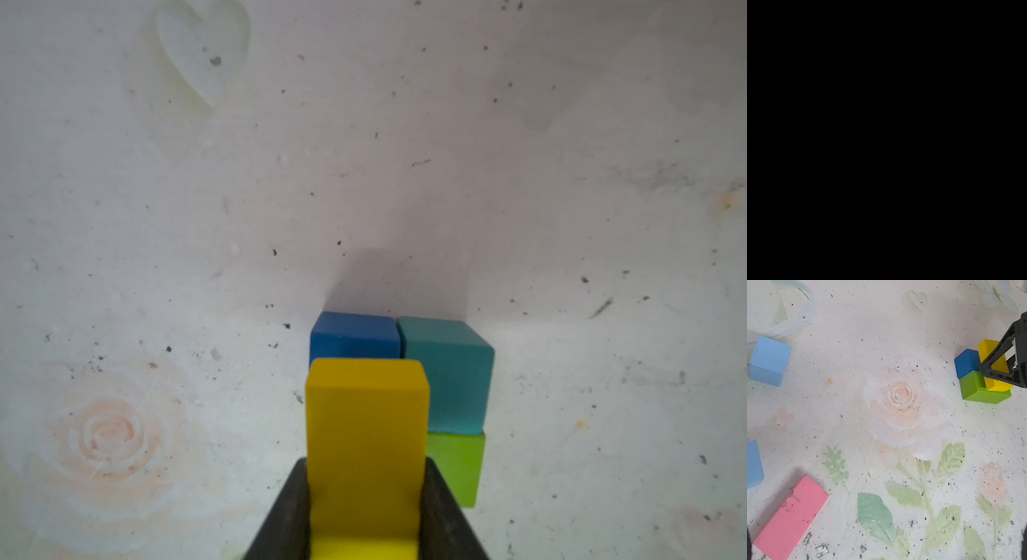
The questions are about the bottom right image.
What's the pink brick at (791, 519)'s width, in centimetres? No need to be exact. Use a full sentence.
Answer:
The physical width of the pink brick at (791, 519) comes out to 3 cm.
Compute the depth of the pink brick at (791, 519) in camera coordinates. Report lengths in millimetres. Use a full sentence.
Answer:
Looking through the camera, the pink brick at (791, 519) is about 229 mm away.
